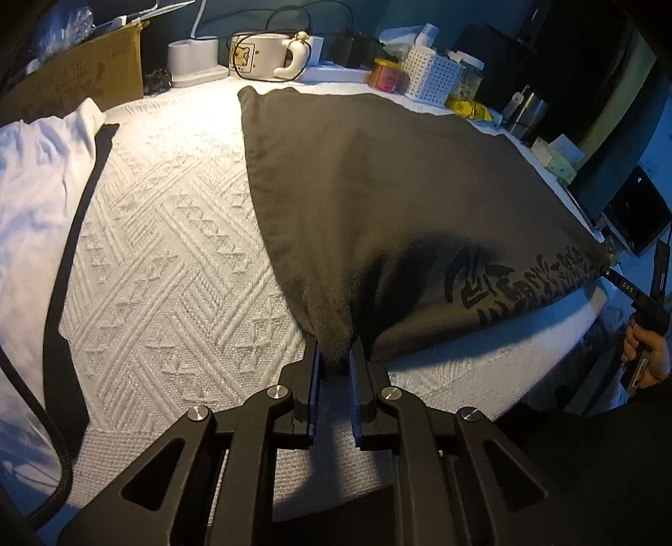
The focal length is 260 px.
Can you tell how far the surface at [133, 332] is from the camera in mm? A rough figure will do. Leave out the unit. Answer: 103
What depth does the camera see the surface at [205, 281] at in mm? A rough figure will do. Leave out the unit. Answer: 130
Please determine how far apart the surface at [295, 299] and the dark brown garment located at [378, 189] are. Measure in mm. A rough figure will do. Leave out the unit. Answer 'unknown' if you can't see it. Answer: 101
